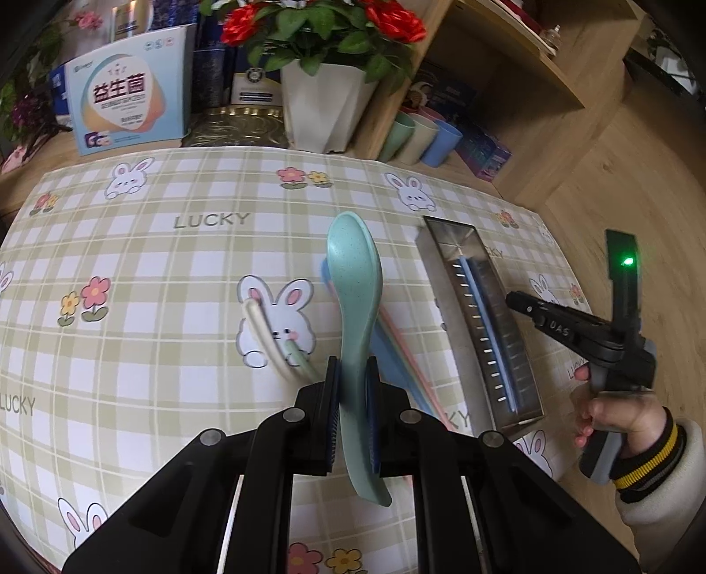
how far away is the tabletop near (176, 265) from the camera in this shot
0.239 meters.

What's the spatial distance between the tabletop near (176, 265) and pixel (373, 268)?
0.223 meters.

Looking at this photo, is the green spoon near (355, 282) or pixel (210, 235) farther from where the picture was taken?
Pixel (210, 235).

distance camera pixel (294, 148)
0.443 meters.

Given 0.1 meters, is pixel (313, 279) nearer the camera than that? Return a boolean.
False

